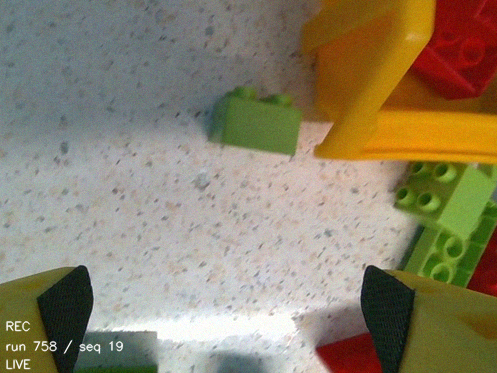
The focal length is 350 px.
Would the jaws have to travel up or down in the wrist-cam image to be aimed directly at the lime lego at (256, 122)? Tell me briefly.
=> I'd say up.
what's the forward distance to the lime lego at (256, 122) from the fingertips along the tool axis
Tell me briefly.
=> Looks like 6.4 cm.
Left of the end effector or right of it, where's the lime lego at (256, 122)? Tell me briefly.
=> It's right for the lime lego at (256, 122).
